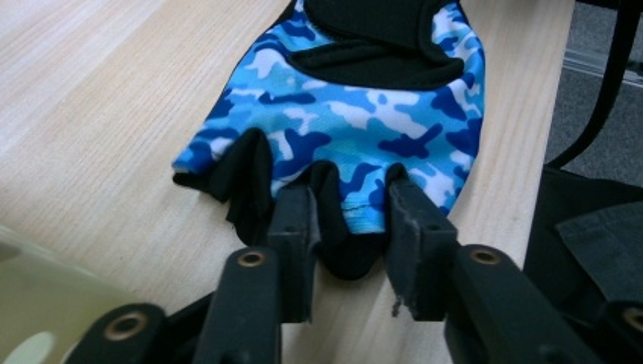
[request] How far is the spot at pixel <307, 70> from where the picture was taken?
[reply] 11.4 centimeters
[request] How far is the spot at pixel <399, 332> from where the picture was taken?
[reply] 9.9 centimeters
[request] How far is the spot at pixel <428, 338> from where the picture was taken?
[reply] 9.9 centimeters
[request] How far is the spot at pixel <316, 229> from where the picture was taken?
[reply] 8.1 centimeters
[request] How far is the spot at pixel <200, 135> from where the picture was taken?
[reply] 9.2 centimeters
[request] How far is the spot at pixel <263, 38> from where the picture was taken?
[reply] 12.0 centimeters
